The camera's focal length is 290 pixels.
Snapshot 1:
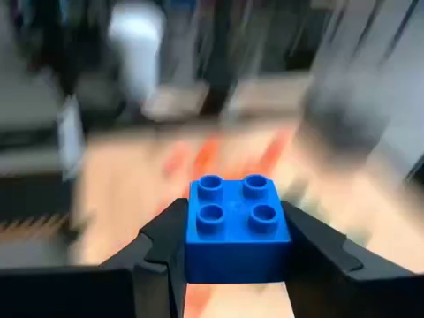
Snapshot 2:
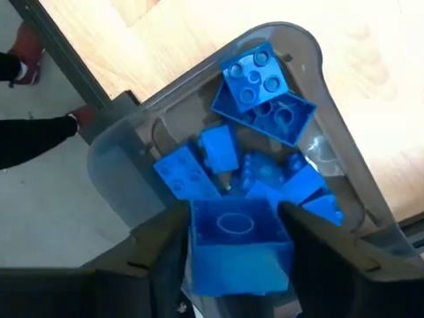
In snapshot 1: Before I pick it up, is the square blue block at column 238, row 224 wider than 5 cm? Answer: no
